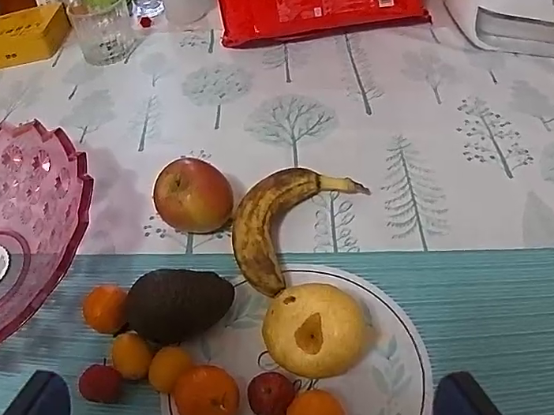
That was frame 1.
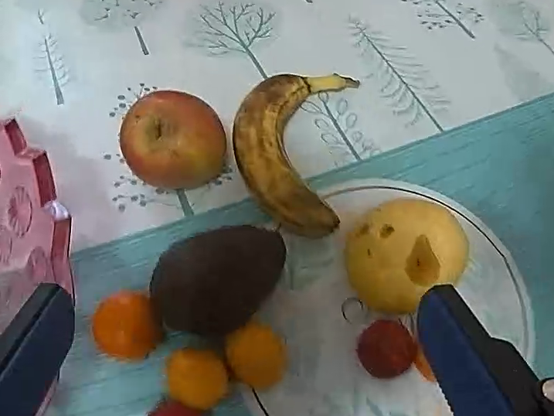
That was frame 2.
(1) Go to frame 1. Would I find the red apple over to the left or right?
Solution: left
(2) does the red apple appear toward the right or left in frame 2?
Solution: left
